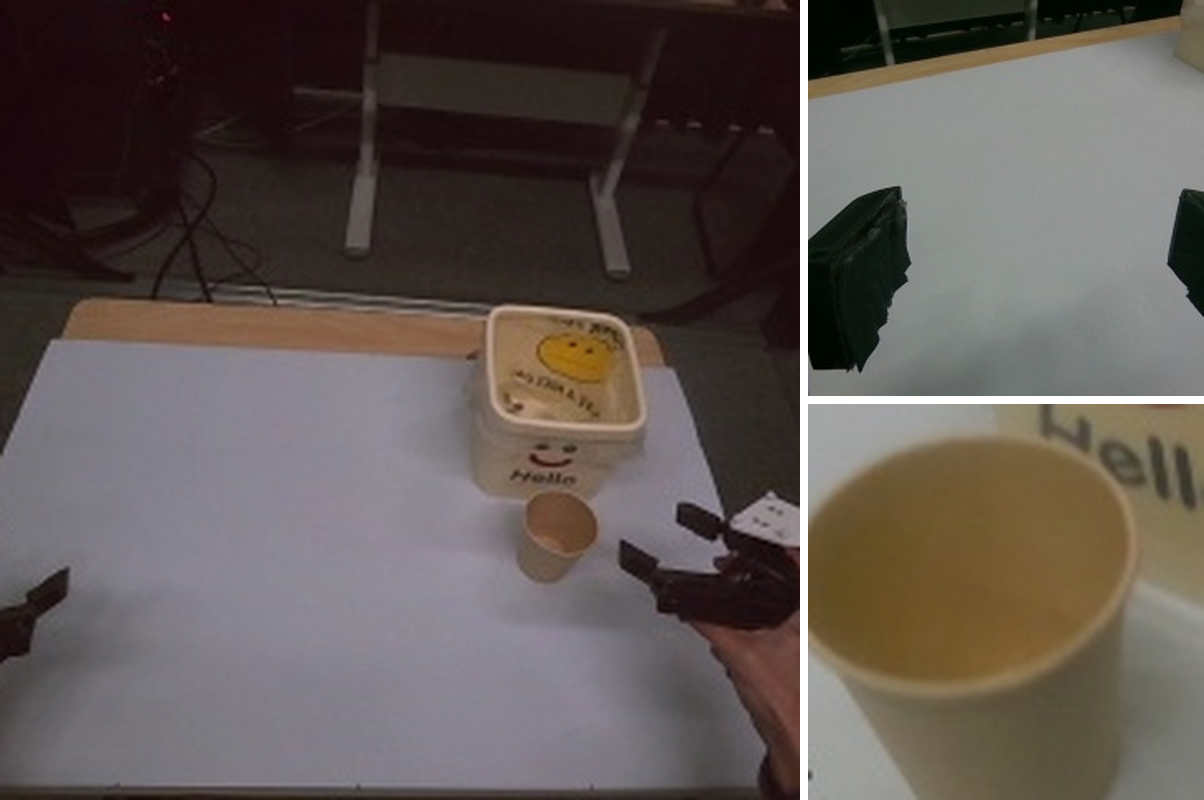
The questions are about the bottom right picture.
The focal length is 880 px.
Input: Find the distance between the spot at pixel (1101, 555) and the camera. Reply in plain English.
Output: The depth of the spot at pixel (1101, 555) is 20.3 cm.
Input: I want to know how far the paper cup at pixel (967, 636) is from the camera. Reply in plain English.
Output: The camera is separated from the paper cup at pixel (967, 636) by 24.0 cm.
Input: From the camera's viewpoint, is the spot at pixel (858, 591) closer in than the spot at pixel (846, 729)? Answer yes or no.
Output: Yes
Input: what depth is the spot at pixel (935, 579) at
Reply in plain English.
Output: The camera's distance to the spot at pixel (935, 579) comes out to 22.6 cm.
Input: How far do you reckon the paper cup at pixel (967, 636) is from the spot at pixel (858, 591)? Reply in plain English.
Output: Between the paper cup at pixel (967, 636) and the spot at pixel (858, 591), the distance is 4.2 cm.
